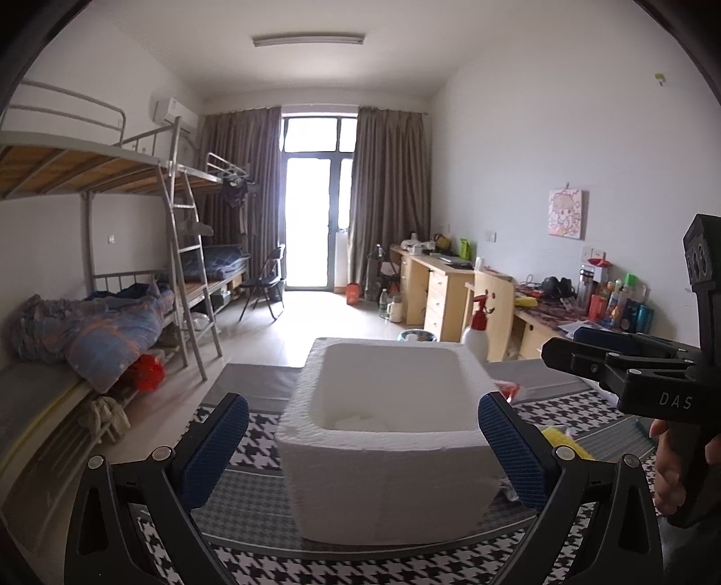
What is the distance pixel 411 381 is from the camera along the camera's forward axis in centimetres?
31.5

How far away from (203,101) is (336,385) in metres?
4.656

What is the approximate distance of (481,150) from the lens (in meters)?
2.171

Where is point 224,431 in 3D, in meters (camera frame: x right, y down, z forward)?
(-0.050, 0.042, 0.085)

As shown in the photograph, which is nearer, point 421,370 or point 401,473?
point 401,473

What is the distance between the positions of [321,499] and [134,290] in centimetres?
195.1

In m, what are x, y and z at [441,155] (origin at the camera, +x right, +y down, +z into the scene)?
(1.023, -2.063, 3.107)

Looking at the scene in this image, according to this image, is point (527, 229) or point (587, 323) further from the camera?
point (527, 229)

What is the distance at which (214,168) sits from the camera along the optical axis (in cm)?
212.0

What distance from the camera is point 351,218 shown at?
362.7 centimetres

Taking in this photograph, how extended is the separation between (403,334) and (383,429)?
169.6 cm

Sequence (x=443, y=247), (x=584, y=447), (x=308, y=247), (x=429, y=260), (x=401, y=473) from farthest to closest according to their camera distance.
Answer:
(x=308, y=247) → (x=443, y=247) → (x=429, y=260) → (x=584, y=447) → (x=401, y=473)

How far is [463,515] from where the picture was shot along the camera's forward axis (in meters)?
0.191

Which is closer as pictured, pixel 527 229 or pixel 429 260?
pixel 527 229

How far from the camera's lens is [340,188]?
3.660 meters

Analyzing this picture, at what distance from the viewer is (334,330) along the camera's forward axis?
8.981ft

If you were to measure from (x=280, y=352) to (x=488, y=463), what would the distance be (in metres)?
2.202

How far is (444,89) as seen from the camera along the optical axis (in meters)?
2.689

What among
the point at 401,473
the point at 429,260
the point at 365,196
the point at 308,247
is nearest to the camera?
the point at 401,473

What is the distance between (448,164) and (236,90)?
3.212m

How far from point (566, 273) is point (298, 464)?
176.9cm

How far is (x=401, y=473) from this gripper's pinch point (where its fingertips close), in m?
0.085

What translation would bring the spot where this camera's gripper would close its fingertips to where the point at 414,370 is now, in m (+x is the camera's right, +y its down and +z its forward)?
(0.059, 0.031, 0.182)

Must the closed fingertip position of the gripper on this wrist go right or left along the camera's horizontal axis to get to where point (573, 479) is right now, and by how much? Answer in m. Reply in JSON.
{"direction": "right", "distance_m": 0.058}

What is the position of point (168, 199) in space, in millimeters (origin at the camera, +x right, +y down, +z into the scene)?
(-1204, -708, 1301)

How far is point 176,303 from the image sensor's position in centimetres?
166.9

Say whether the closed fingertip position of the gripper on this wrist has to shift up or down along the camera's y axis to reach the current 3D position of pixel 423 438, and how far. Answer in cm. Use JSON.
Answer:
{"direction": "down", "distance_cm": 4.8}
